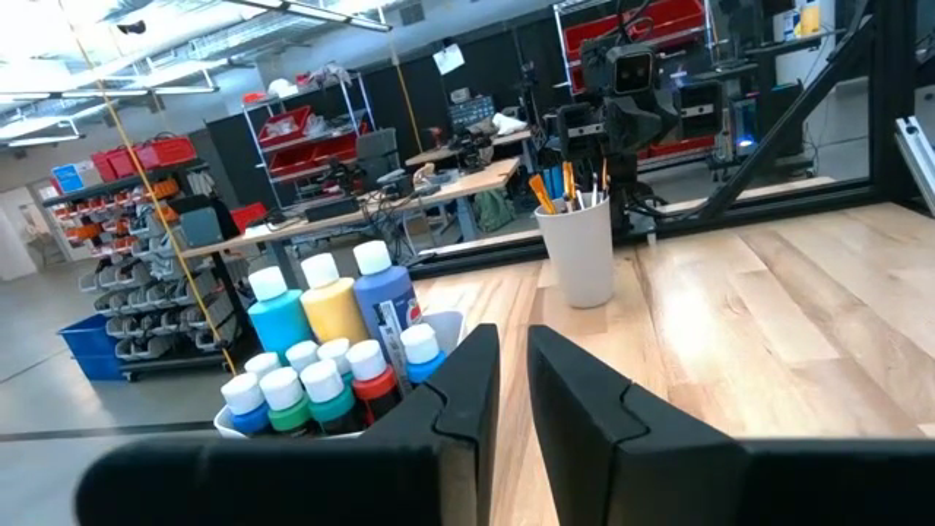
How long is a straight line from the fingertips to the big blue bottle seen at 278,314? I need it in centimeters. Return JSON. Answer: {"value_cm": 34.4}
